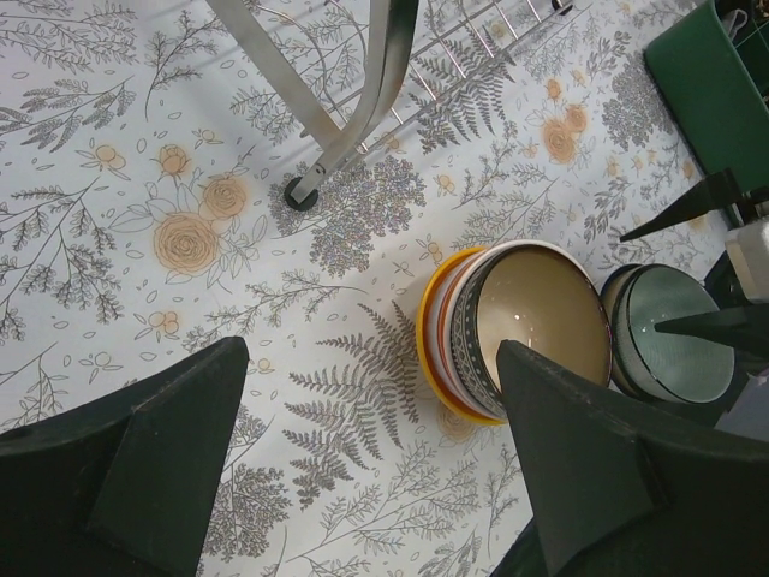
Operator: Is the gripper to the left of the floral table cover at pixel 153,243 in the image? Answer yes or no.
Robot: No
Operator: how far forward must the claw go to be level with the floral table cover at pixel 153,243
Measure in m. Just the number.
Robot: 0.129
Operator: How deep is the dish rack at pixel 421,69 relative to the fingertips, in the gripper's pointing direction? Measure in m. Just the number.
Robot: 0.325
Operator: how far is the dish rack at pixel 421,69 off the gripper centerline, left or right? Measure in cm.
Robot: 3.9 right
